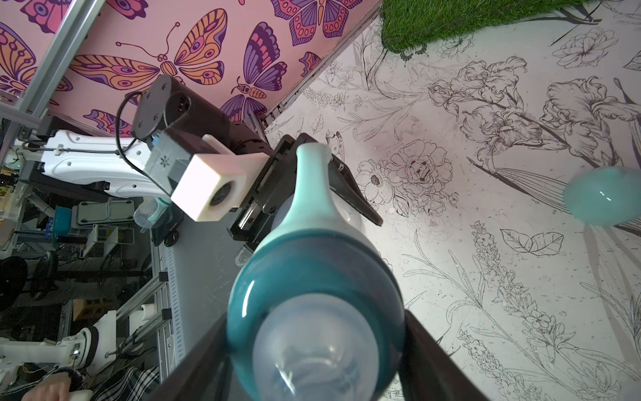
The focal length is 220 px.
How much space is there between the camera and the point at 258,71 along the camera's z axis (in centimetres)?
62.5

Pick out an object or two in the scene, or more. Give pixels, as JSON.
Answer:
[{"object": "clear nipple", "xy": [313, 354]}]

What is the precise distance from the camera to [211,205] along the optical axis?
131 millimetres

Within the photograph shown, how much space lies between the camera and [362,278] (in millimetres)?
78

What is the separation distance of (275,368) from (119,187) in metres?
0.417

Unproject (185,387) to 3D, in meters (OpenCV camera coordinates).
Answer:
(-0.035, 0.048, 0.061)

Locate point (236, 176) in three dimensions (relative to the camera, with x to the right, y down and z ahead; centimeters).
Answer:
(-4.6, -1.1, 13.3)

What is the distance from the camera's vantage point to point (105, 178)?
1.074 feet

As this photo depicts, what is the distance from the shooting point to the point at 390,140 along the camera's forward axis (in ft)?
1.509

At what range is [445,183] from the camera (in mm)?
391

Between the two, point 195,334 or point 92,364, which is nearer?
point 195,334

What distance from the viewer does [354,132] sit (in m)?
0.507

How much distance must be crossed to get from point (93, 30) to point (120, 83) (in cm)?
10.0

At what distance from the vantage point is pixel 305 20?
1.885ft

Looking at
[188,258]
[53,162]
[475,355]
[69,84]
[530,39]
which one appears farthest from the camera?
[188,258]

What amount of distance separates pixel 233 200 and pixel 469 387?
0.446 ft

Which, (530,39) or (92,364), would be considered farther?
(92,364)

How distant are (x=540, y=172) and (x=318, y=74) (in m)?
0.512
